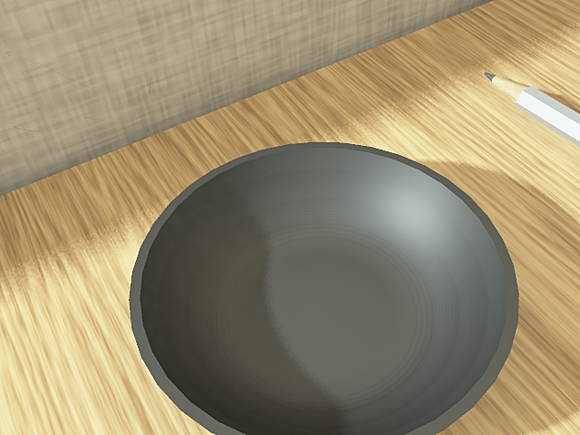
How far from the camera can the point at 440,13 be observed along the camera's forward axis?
0.990 ft

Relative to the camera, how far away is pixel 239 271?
0.20 m

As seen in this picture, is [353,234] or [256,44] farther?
[256,44]

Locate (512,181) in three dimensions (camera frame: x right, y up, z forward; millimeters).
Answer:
(82, 13, 225)

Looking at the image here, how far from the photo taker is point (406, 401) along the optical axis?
0.522ft

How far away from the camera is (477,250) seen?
17.9cm

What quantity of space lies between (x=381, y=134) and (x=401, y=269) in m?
0.07

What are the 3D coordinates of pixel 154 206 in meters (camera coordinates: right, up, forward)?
(-0.050, 0.004, 0.223)

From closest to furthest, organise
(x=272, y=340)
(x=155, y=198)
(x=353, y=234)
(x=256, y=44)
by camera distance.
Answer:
(x=272, y=340) → (x=353, y=234) → (x=155, y=198) → (x=256, y=44)

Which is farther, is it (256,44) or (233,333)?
(256,44)

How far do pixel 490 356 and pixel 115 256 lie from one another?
12.6cm

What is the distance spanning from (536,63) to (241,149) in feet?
0.46

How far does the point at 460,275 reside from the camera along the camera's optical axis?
18.1cm

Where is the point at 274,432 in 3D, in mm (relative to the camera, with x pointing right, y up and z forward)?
(-4, -53, 149)

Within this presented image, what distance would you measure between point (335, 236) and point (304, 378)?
53mm

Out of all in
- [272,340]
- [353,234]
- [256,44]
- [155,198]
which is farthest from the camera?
[256,44]

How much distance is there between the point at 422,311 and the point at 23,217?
146 mm

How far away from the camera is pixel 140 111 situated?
0.803 feet

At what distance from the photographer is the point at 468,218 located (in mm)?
183

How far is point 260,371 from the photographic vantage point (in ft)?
0.57

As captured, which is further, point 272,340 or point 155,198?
point 155,198

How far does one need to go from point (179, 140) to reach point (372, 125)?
0.258 feet

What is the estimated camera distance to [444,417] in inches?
5.55
